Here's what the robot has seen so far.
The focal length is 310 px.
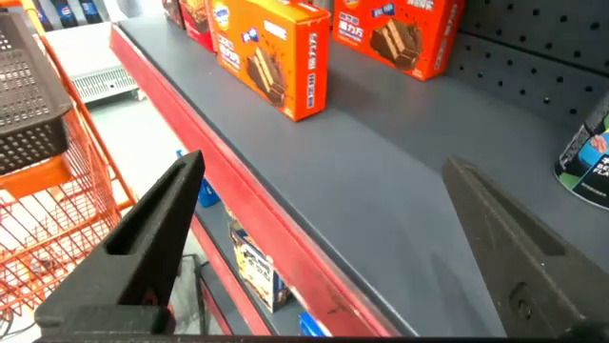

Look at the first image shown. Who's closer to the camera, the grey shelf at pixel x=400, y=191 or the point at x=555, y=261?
the point at x=555, y=261
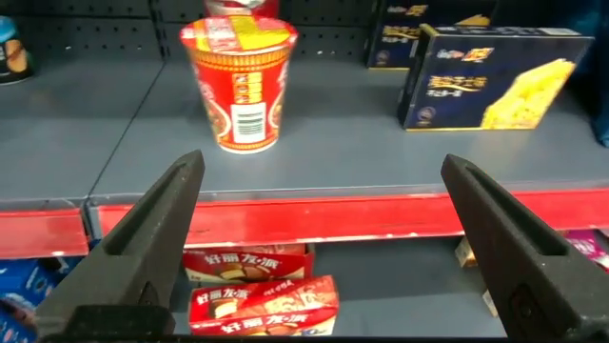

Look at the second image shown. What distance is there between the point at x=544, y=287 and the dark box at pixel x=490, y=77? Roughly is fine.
approx. 0.31 metres
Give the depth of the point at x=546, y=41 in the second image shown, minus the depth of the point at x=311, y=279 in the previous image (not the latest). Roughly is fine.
0.04 metres
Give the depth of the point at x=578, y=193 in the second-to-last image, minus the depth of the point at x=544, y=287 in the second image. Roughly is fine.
0.20 metres
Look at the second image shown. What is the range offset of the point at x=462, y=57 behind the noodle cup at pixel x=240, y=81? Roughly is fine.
approx. 0.05 metres
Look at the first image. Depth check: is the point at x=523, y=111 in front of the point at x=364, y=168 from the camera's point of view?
no
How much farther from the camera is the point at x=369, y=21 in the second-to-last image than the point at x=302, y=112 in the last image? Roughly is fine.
0.07 metres
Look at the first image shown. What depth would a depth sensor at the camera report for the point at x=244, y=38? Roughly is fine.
approx. 0.36 metres
